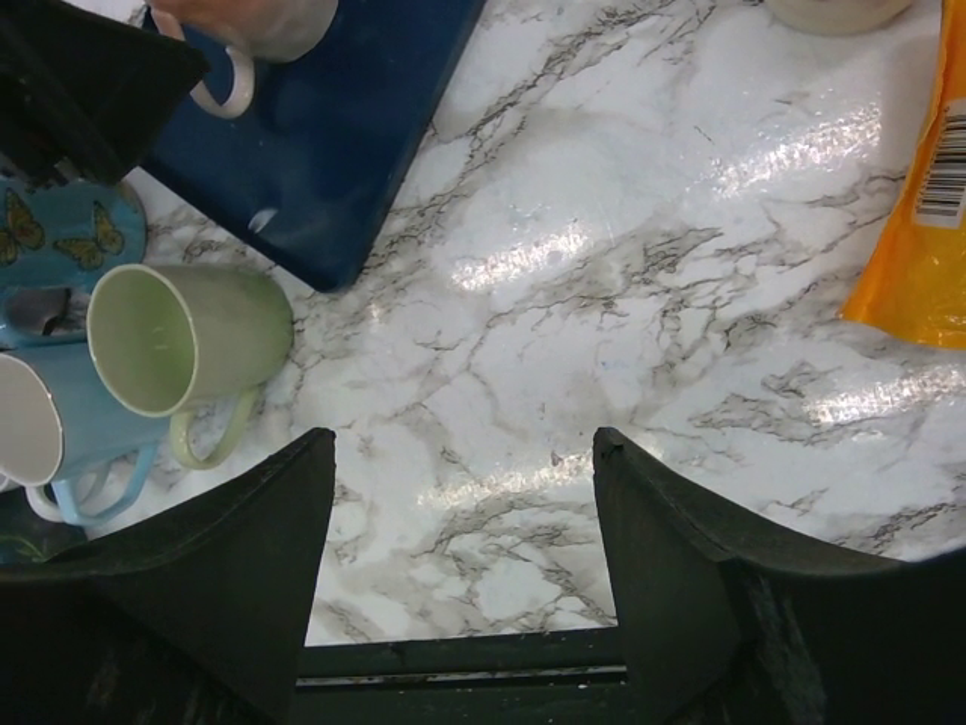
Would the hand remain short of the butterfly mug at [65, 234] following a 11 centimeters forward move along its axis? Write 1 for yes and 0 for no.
1
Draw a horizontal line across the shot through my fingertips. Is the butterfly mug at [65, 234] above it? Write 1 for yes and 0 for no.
1.
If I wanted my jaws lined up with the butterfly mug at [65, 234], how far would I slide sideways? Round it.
Left: 26 centimeters.
